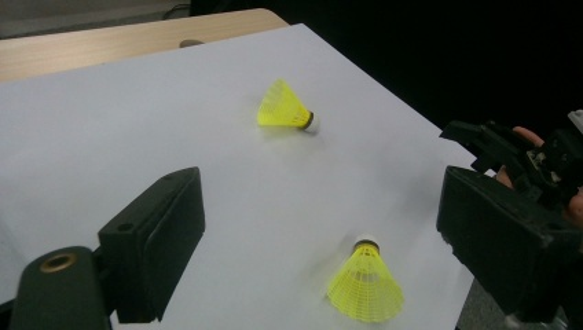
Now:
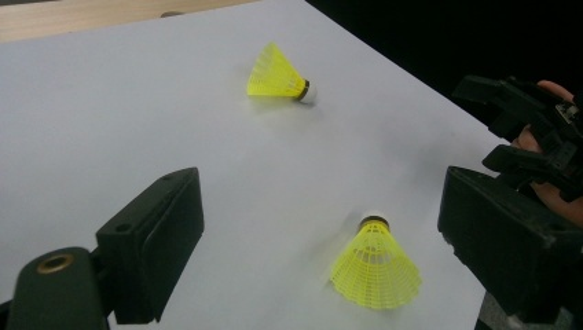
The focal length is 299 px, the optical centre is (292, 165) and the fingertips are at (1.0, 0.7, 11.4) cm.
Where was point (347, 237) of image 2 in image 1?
[342, 257]
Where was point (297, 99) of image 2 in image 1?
[302, 129]
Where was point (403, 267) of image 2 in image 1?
[389, 286]
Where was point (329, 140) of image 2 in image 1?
[329, 168]
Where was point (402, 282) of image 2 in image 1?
[388, 299]
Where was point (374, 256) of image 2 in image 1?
[365, 275]
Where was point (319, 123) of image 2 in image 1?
[322, 151]
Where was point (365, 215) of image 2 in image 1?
[359, 238]
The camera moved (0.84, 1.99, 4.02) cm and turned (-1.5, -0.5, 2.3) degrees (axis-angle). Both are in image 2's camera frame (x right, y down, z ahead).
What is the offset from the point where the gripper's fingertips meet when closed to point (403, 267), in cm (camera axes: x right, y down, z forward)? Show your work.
Match in image 1: (389, 286)
Lens distortion: small
With the camera's turn undone = (389, 286) rotated by (1.5, 0.5, -2.3) degrees = (395, 273)
Disparity in x = 395 − 403 = -8 px, too small to triangulate
Depth by eye ≈ 22.2 cm
Right of the camera = (x − centre x) × depth ÷ focal length = (403 − 292) × 22.2 ÷ 299 = 8.2 cm
Down from the camera = (y − centre y) × depth ÷ focal length = (267 − 165) × 22.2 ÷ 299 = 7.6 cm
From the fingertips = (right, down, depth) − fingertips = (8.2, 7.6, 22.2) − (1.0, 0.7, 11.4) = (7.2, 6.9, 10.8) cm
Is that point where the fingertips would close? no
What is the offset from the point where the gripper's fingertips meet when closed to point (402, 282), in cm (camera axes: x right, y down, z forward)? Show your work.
Match in image 1: (388, 299)
Lens distortion: small
With the camera's turn undone = (388, 299) rotated by (1.5, 0.5, -2.3) degrees = (395, 286)
Disparity in x = 395 − 402 = -7 px, too small to triangulate
Depth by eye ≈ 23.5 cm
Right of the camera = (x − centre x) × depth ÷ focal length = (402 − 292) × 23.5 ÷ 299 = 8.6 cm
Down from the camera = (y − centre y) × depth ÷ focal length = (282 − 165) × 23.5 ÷ 299 = 9.2 cm
From the fingertips = (right, down, depth) − fingertips = (8.6, 9.2, 23.5) − (1.0, 0.7, 11.4) = (7.6, 8.5, 12.1) cm
Is that point where the fingertips would close? no
